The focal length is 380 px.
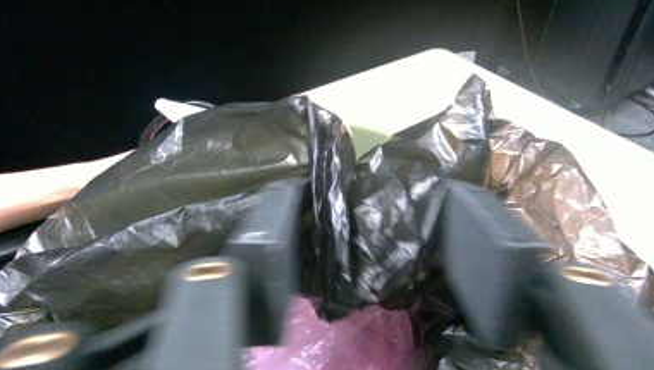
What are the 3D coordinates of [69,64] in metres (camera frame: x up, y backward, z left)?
(0.270, -0.839, 0.576)

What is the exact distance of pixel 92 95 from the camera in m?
0.899

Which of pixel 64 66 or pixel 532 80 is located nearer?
pixel 64 66

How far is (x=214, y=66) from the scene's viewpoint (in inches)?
40.03

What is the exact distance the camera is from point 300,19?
1.079 m

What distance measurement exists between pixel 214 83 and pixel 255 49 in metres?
0.152

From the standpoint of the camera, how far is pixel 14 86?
0.813 m

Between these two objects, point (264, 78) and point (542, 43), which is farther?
point (542, 43)

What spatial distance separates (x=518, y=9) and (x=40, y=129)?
166.9cm

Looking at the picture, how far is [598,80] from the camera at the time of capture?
1433 mm

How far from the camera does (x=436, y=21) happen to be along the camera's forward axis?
1.361 m

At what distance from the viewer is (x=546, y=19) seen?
144.0cm

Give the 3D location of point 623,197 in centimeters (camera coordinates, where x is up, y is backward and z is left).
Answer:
(-1.4, -42.0, -34.2)

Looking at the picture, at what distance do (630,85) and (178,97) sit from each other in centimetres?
173.1

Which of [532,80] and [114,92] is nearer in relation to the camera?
[114,92]

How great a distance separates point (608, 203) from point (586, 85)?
135.0 cm

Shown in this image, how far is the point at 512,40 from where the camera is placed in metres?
1.572
